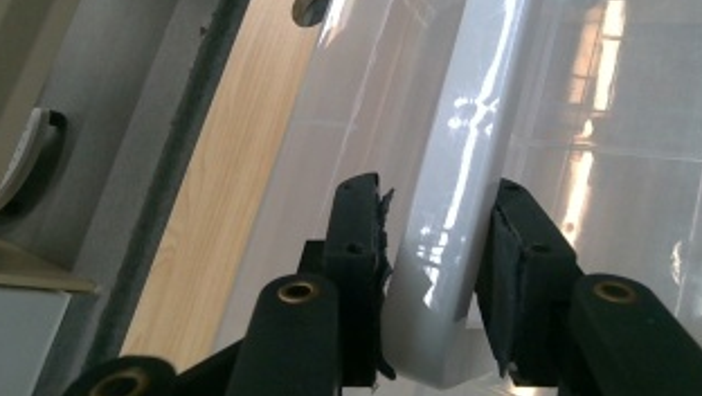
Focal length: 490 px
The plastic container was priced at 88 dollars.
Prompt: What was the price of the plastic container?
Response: The plastic container was priced at 88 dollars.

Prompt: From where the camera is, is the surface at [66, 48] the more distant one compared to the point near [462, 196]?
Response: Yep.

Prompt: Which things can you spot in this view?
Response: I can see black gripper fingers, a shiny translucent plastic object, a strip of light wood and a curved handle at the left.

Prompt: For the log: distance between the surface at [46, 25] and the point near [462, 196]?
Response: 144 centimeters.

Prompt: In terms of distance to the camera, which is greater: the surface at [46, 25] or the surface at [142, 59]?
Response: The surface at [142, 59].

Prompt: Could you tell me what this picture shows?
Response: A black two-fingered gripper is positioned around the raised edge of a glossy, translucent plastic object.

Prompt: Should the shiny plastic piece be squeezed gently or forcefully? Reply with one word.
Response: Gently

